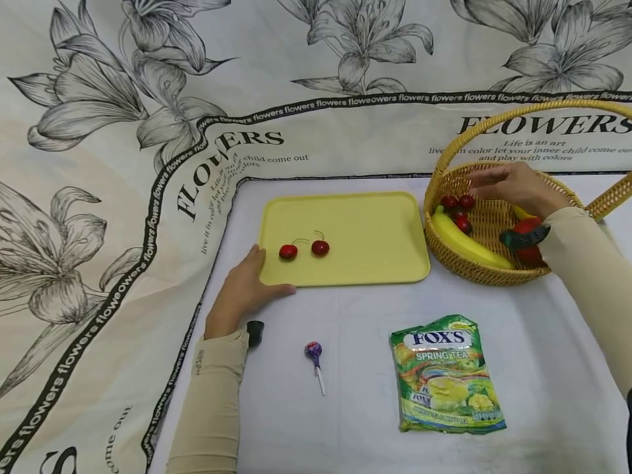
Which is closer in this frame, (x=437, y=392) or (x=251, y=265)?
(x=437, y=392)

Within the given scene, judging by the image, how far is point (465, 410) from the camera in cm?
39.1

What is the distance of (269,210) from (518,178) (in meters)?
0.44

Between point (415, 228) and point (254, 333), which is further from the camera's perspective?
point (415, 228)

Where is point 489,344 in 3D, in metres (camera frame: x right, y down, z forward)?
(0.260, 0.179, 0.455)

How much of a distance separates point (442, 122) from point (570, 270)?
1.120ft

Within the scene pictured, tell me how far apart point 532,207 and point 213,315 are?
48.1cm

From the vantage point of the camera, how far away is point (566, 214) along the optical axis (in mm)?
382

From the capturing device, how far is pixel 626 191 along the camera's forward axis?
0.39 m

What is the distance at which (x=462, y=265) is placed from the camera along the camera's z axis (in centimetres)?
47.2

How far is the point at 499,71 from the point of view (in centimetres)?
45.9

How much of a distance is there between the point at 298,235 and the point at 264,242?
0.07 meters

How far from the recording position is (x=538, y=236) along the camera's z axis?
407 millimetres

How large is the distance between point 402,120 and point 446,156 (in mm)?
186

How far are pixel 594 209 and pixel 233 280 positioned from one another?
56.2 centimetres

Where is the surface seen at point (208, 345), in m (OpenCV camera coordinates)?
(-0.138, 0.156, 0.424)

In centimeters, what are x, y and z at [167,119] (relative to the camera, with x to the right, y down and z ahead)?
(-18.9, -16.7, 42.4)

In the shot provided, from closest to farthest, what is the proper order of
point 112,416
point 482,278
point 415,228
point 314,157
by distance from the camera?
point 112,416 < point 482,278 < point 415,228 < point 314,157

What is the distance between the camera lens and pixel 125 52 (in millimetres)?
396

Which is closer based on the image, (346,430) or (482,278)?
(346,430)

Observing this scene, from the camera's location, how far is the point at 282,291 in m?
0.52

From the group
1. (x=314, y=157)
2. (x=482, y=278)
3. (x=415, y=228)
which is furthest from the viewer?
(x=314, y=157)

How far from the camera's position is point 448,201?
1.884 ft
